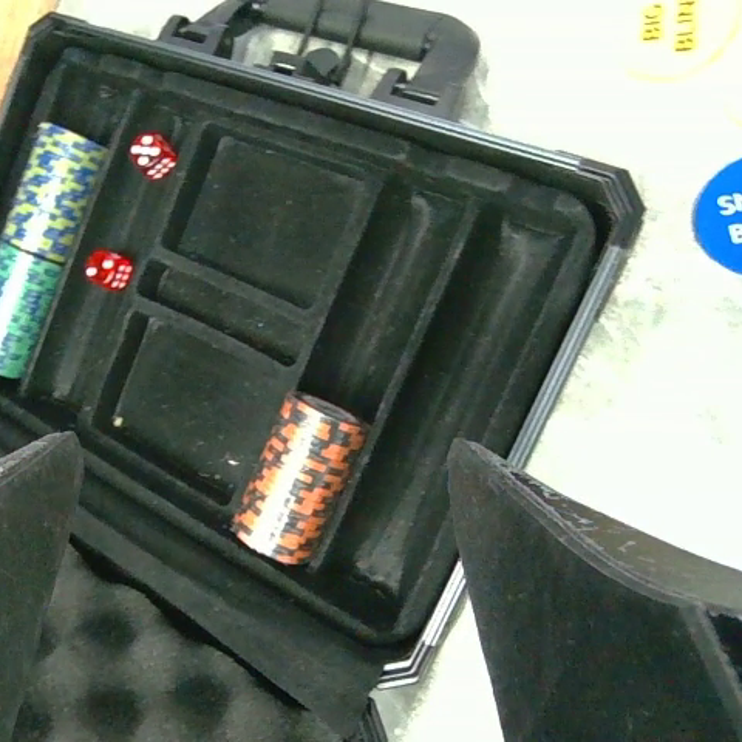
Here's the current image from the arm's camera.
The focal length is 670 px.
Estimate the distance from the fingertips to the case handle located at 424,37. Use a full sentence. From the end effector fingertips to the case handle located at 424,37 it is 23.4 centimeters.
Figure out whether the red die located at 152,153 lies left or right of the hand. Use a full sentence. To center on the red die located at 152,153, the arm must translate left.
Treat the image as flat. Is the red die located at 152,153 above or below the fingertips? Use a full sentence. In the image, the red die located at 152,153 is above the fingertips.
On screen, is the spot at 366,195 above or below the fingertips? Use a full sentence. In the image, the spot at 366,195 is above the fingertips.
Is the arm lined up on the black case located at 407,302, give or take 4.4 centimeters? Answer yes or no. No
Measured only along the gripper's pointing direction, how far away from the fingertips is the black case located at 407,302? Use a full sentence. Only counting the approach direction, the black case located at 407,302 is forward of the fingertip plane by 13.8 centimeters.
